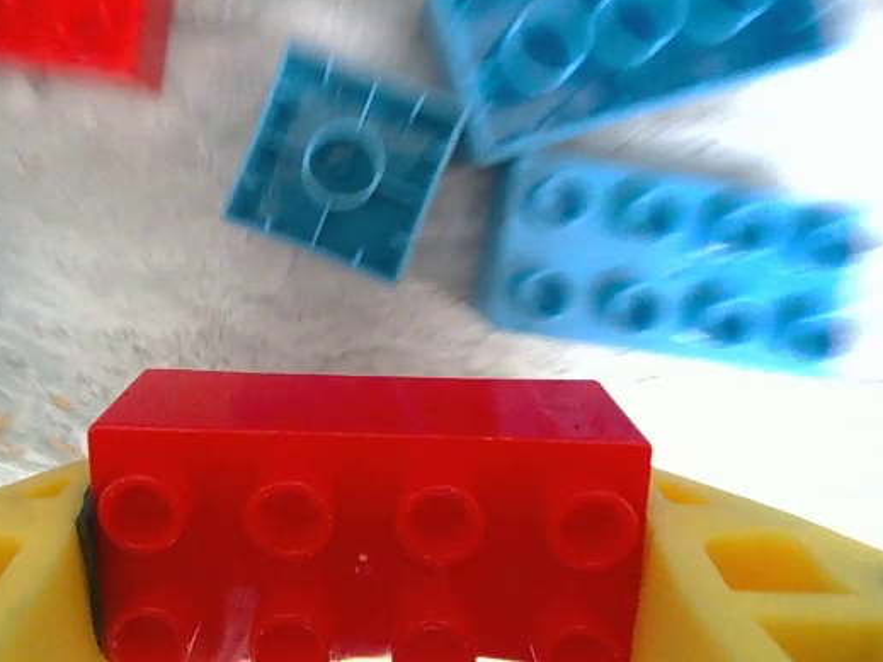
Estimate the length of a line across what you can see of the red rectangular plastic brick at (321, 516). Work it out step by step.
Physical size ≈ 6.1 cm
Edges: (97, 516), (645, 516)
Apparent size = 645 − 97 = 548 px
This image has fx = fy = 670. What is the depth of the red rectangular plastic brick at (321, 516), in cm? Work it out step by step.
Distance = focal length × physical size / apparent size = 670 × 6.1 / 548 = 7.5 cm
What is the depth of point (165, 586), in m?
0.08
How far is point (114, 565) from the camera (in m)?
0.08
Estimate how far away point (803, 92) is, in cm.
13.3
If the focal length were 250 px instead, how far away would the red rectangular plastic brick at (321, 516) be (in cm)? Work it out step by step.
Distance = focal length × physical size / apparent size = 250 × 6.1 / 548 = 2.8 cm
